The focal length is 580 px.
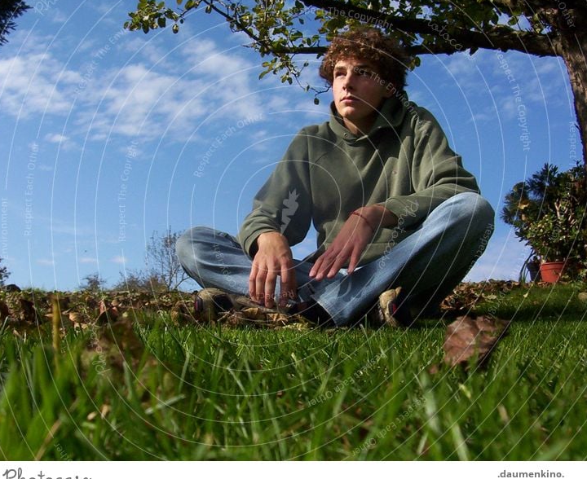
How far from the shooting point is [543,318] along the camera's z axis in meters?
2.92

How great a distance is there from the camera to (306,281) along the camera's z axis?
293 centimetres

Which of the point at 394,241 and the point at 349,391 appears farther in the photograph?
the point at 394,241

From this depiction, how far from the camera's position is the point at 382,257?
2876mm

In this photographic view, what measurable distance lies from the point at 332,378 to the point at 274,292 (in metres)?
1.54

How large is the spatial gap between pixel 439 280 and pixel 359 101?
39.7 inches

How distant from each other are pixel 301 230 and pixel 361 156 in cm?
52

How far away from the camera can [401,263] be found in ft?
9.30

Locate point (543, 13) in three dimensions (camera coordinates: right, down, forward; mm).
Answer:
(1702, -1541, 3940)

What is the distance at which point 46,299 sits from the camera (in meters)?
3.41

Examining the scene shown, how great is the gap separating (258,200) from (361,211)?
1.47 ft

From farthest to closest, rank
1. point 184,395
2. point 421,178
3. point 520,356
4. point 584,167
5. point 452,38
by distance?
point 584,167, point 452,38, point 421,178, point 520,356, point 184,395

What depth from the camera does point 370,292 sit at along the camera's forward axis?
9.32 ft

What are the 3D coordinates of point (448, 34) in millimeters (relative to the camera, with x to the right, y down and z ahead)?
(1015, -1341, 3778)

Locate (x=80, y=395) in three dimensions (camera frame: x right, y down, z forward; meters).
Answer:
(-0.32, 0.24, 0.87)

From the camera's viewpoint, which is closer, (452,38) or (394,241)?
(394,241)

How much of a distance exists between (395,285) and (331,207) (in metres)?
0.58

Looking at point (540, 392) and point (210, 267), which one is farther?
point (210, 267)

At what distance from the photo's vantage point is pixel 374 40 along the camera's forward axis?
2992 millimetres

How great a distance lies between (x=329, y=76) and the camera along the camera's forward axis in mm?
2845

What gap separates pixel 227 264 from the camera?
10.1ft

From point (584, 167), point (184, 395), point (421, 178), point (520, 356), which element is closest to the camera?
point (184, 395)

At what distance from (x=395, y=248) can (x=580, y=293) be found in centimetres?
188
